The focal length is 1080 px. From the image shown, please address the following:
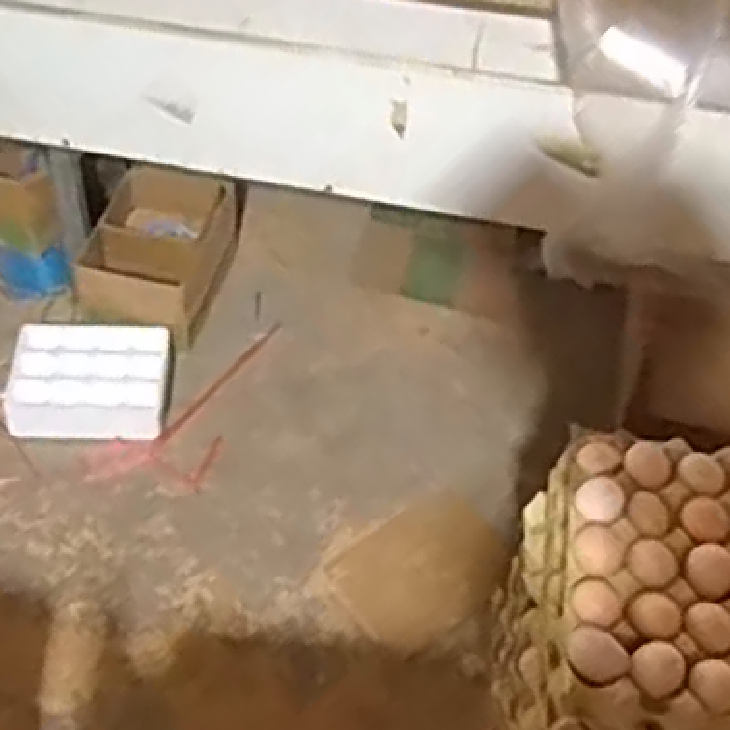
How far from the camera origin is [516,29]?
4.254ft

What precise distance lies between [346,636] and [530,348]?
0.67m

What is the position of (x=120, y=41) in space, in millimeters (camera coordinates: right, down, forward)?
(-271, -360, 1172)

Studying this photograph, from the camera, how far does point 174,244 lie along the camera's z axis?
1731 mm

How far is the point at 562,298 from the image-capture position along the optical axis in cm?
189.4

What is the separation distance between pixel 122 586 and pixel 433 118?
0.76 m

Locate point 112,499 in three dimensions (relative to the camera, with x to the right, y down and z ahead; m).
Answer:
(-0.368, 0.195, 1.573)

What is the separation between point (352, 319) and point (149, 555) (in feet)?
1.77

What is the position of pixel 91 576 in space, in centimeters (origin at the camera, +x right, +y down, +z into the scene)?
(-37.4, 28.8, 147.6)

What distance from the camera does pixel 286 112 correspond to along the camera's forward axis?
1.20m

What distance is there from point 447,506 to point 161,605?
0.43m

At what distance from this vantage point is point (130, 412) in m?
1.66

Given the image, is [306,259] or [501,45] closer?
[501,45]

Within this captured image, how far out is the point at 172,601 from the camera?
1467 mm

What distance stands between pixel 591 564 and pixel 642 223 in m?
0.43

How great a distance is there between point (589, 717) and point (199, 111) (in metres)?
0.75

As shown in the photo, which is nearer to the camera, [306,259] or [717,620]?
[717,620]

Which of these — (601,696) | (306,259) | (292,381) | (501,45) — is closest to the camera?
(601,696)

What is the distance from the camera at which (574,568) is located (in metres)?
0.95

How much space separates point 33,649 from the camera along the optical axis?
1392 millimetres

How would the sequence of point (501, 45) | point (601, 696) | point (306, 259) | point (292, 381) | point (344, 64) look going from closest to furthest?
point (601, 696), point (344, 64), point (501, 45), point (292, 381), point (306, 259)

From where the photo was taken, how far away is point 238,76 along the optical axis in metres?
1.18

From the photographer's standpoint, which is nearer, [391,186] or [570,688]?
[570,688]
